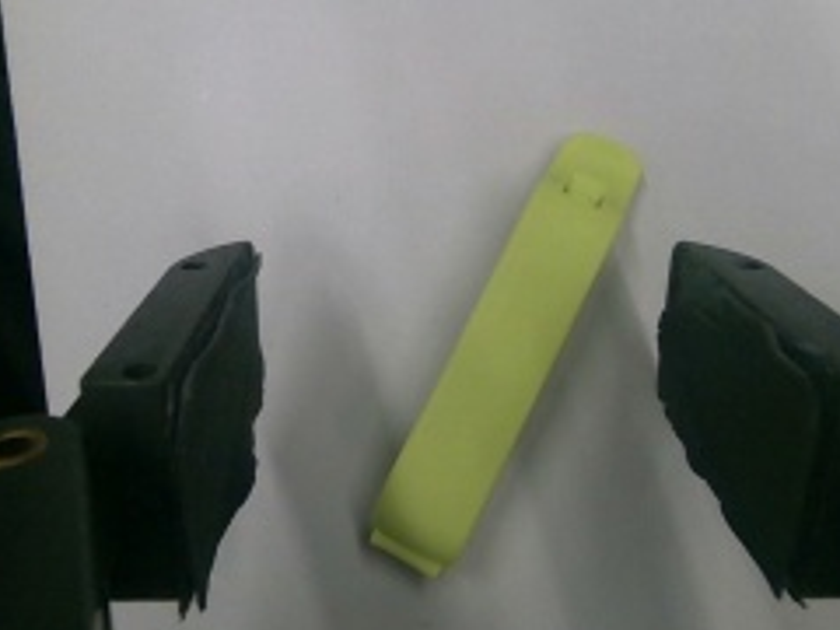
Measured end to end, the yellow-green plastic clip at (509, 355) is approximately three inches.
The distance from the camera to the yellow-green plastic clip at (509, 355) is four inches.
